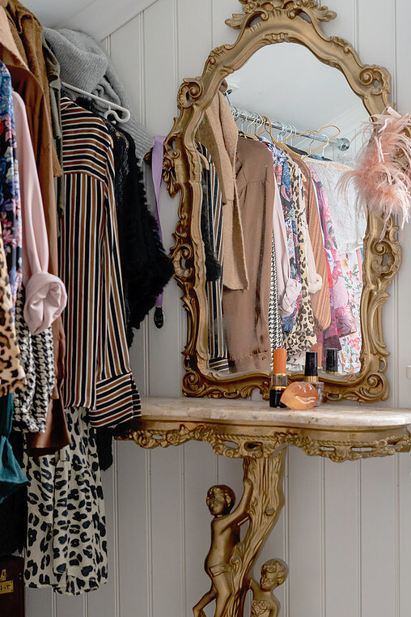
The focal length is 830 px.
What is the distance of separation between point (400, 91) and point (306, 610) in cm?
150

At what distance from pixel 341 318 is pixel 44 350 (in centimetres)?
87

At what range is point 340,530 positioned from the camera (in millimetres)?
2359

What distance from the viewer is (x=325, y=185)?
2.38 metres

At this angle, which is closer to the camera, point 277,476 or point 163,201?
point 277,476

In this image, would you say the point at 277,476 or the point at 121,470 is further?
the point at 121,470

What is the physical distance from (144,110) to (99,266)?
2.11 feet

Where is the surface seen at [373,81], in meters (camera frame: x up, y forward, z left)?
(0.63, 2.34, -0.47)

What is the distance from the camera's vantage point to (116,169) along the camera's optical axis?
2.45m

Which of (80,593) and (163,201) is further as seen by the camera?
(163,201)

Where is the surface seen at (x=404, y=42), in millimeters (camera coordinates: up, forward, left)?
(732, 2337, -549)

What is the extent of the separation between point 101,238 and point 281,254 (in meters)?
0.53

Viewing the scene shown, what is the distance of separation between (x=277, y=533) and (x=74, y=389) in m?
0.76

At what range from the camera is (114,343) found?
2230 mm

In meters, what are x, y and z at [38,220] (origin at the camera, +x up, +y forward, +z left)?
(0.20, 1.94, 0.38)

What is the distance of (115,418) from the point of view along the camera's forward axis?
7.12 ft

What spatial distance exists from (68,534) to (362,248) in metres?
1.13

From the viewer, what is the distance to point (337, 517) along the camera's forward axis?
236 centimetres

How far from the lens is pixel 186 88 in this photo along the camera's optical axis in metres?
2.55

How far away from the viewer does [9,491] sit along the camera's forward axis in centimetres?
188

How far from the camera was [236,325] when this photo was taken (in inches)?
97.0
